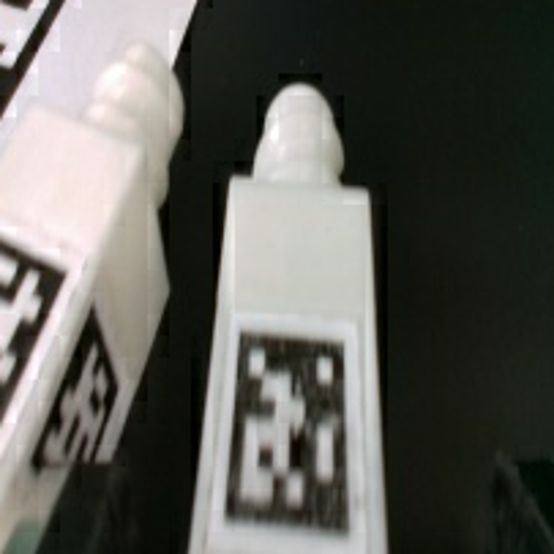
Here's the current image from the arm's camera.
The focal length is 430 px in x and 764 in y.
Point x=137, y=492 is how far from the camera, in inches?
About 3.9 inches.
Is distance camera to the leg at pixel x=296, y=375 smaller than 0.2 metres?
Yes.
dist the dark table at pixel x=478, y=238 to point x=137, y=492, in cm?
About 10.2 centimetres.
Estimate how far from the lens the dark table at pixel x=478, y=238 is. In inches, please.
About 5.0 inches.
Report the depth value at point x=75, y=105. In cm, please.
About 14.5 centimetres.
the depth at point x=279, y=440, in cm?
About 7.2 centimetres.
